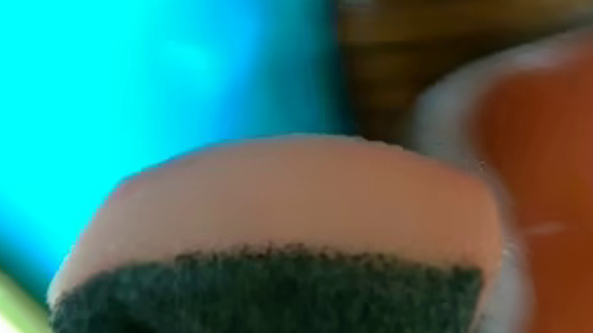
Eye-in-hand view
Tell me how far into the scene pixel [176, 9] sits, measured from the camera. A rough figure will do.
14 cm.
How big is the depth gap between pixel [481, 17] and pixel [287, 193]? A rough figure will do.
5 cm.
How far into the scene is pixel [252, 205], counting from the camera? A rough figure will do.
8 cm.
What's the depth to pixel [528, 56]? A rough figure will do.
13 cm.
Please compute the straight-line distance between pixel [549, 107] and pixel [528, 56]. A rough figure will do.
1 cm.
